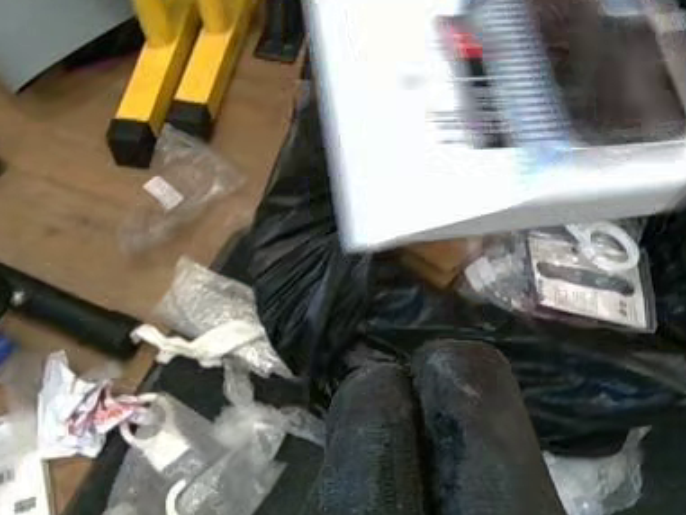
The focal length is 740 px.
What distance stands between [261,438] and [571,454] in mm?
332

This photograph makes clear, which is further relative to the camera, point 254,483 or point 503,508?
point 254,483

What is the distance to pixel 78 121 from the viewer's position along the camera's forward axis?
3.440 ft

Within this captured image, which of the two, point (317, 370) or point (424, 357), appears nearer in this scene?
point (424, 357)

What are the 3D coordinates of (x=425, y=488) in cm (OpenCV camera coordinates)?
(0.8, 2.2, 6.8)

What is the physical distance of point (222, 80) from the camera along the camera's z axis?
1.030 m

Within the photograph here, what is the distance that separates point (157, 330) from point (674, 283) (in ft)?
1.879

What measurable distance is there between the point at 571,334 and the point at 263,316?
0.953ft

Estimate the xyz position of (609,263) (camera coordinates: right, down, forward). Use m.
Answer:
(0.280, 0.007, 0.758)

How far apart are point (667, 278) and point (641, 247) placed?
0.156 ft

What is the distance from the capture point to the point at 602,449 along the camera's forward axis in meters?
0.759

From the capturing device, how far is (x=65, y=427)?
0.825 meters

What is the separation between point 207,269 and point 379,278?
29.7 cm

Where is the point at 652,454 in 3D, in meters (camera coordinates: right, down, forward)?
(0.345, 0.220, 0.801)

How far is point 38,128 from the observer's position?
104.4cm

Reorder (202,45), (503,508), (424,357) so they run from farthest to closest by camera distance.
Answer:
(202,45) → (424,357) → (503,508)

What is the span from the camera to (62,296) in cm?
88.6

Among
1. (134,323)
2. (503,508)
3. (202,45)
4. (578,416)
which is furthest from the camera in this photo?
(202,45)

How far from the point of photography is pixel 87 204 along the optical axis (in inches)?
38.93

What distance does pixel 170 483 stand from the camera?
79.5 cm

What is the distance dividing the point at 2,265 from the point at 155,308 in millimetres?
201

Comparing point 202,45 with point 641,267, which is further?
point 202,45

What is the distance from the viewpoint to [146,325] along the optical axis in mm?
875
